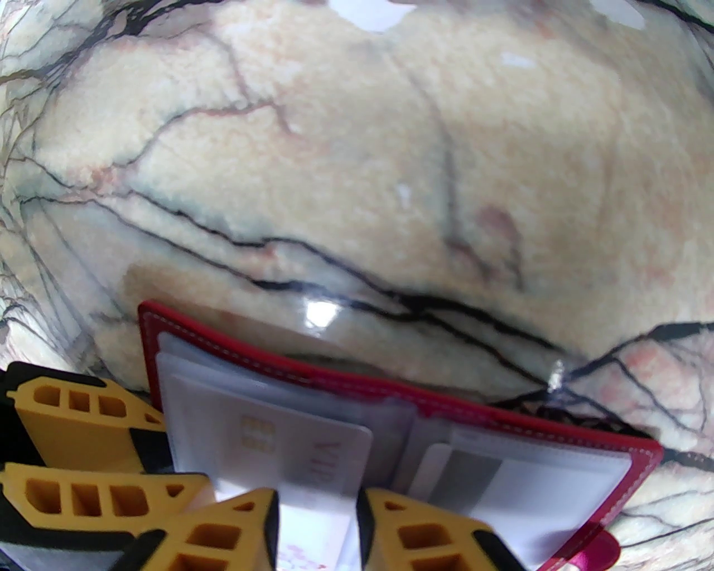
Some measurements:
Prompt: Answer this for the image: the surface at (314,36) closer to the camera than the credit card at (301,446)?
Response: yes

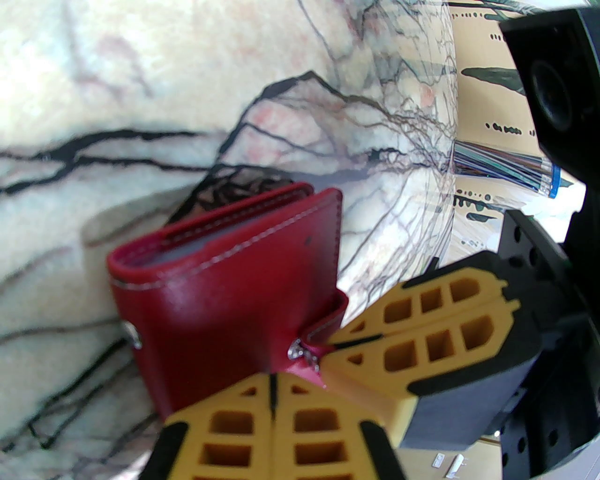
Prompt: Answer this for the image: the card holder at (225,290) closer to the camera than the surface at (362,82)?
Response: yes

